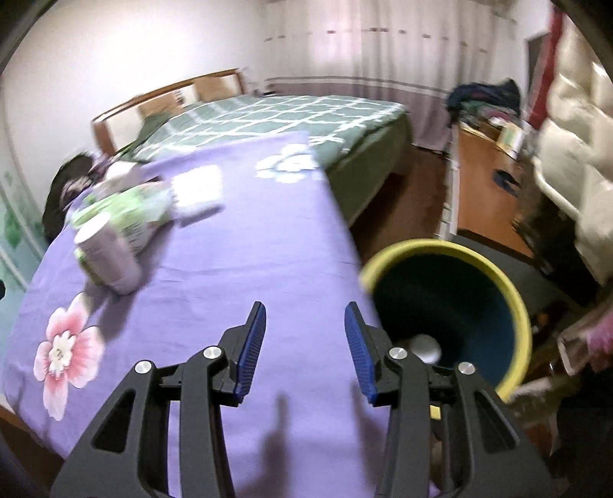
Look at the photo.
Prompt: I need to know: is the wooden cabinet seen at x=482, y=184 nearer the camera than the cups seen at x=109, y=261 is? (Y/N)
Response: N.

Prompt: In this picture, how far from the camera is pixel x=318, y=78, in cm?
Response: 251.8 cm.

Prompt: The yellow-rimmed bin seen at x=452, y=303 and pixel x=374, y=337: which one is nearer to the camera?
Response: Pixel x=374, y=337.

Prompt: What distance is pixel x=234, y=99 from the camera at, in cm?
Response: 213.9 cm.

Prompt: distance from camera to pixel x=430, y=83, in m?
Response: 1.847 m.

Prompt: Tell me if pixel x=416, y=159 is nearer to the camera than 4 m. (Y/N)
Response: Y.

